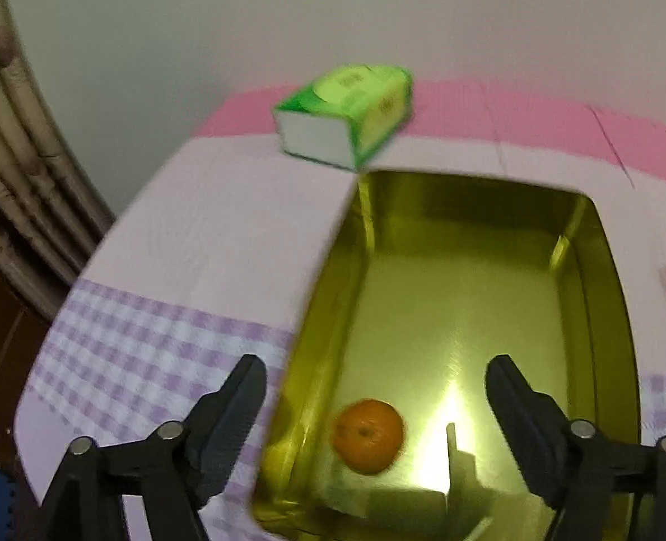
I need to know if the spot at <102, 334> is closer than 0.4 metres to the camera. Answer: yes
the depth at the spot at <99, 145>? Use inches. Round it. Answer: 29
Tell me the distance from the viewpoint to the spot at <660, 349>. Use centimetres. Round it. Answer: 16
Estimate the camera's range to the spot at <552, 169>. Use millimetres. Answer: 286
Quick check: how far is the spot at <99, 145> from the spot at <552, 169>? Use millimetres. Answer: 1000
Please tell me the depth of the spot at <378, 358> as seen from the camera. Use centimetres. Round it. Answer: 21
